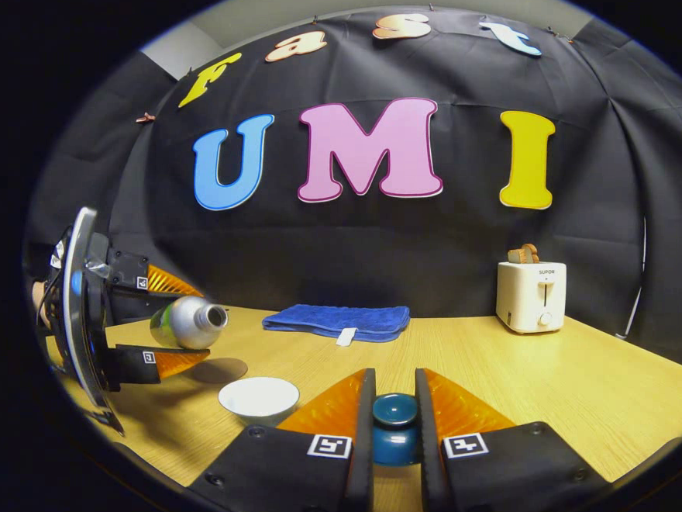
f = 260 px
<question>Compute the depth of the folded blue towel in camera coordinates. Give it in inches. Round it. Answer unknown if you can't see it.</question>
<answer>23</answer>
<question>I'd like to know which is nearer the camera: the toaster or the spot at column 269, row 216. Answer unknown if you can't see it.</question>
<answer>toaster</answer>
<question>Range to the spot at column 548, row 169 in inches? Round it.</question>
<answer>17</answer>
